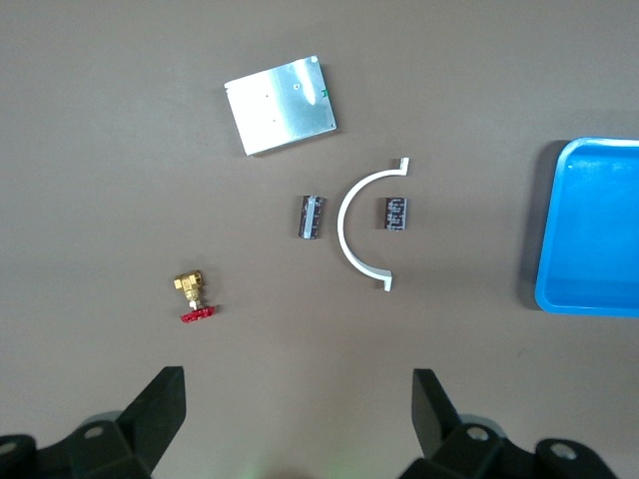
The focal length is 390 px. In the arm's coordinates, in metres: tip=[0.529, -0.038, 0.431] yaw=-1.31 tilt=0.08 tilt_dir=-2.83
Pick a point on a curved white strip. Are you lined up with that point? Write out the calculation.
Curved white strip: at (382, 274)
Where the gripper would land: (314, 239)
Error right in the image ≈ 0.101 m
Error up in the image ≈ -0.056 m
Image right, in the arm's axes = (cos(yaw), sin(yaw)) = (cos(-1.31), sin(-1.31)) = (0.258, -0.966)
Image up, in the arm's axes = (-sin(yaw), cos(yaw)) = (0.966, 0.258)
Move = error right × image right + error up × image up = 0.101 × (0.258, -0.966) + (-0.056) × (0.966, 0.258) = (-0.028, -0.112) m
Target = tip + move = (0.529, -0.038) + (-0.028, -0.112) = (0.501, -0.150) m
Distance to move = √((-0.028)² + (-0.112)²) = 0.115 m
Lined up (within 0.02 m)? 0.115 ≥ 0.02, so no
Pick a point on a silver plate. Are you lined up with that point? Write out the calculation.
Silver plate: at (281, 105)
Where the gripper would land: (314, 239)
Error right in the image ≈ -0.042 m
Error up in the image ≈ 0.188 m
Image right, in the arm's axes = (cos(yaw), sin(yaw)) = (cos(-1.31), sin(-1.31)) = (0.258, -0.966)
Image up, in the arm's axes = (-sin(yaw), cos(yaw)) = (0.966, 0.258)
Move = error right × image right + error up × image up = -0.042 × (0.258, -0.966) + 0.188 × (0.966, 0.258) = (0.171, 0.089) m
Target = tip + move = (0.529, -0.038) + (0.171, 0.089) = (0.700, 0.051) m
Distance to move = √(0.171² + 0.089²) = 0.193 m
Lined up (within 0.02 m)? 0.193 ≥ 0.02, so no
